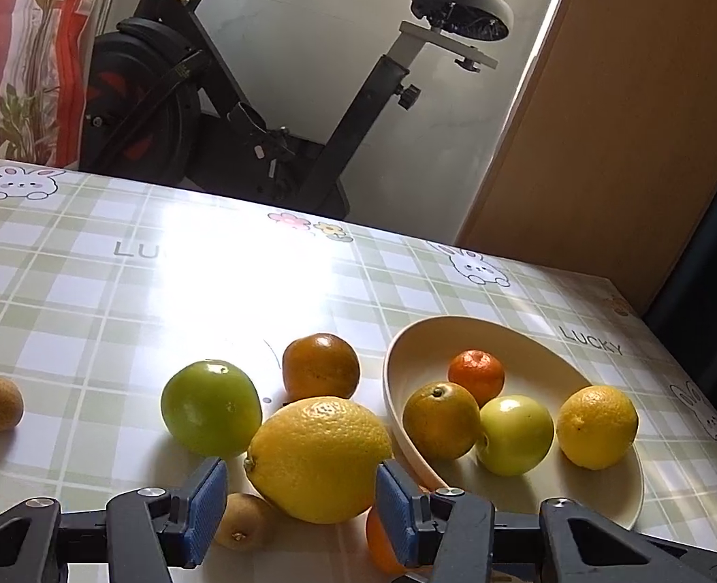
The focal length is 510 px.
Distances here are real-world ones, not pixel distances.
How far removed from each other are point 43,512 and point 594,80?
0.712 meters

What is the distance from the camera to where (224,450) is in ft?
0.698

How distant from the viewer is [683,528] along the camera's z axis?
295 mm

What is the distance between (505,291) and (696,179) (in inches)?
15.01

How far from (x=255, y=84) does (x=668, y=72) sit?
1069 millimetres

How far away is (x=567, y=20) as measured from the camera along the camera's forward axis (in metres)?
0.562

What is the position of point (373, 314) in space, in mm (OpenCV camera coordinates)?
(11, 17, 383)

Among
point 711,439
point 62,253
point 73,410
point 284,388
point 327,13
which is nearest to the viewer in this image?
point 73,410

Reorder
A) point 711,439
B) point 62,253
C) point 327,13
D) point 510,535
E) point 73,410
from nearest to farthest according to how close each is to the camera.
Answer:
1. point 510,535
2. point 73,410
3. point 62,253
4. point 711,439
5. point 327,13

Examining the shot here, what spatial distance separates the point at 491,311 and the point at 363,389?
7.72 inches

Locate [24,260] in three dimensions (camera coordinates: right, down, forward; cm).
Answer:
(-22.6, -2.7, 29.5)

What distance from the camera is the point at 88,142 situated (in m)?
1.127

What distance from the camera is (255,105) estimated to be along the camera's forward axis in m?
1.339

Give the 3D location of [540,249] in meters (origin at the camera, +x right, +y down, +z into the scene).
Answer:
(0.264, -0.065, 0.707)

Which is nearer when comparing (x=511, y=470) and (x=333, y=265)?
(x=511, y=470)

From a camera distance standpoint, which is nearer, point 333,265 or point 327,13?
point 333,265

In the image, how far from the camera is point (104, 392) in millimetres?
234

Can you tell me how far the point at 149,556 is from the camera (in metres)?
0.070

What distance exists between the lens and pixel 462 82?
4.038ft

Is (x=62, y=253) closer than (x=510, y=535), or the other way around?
(x=510, y=535)

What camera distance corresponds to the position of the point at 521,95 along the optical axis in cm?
64.1

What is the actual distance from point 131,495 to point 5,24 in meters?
0.805

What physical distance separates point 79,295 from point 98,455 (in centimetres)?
12.7
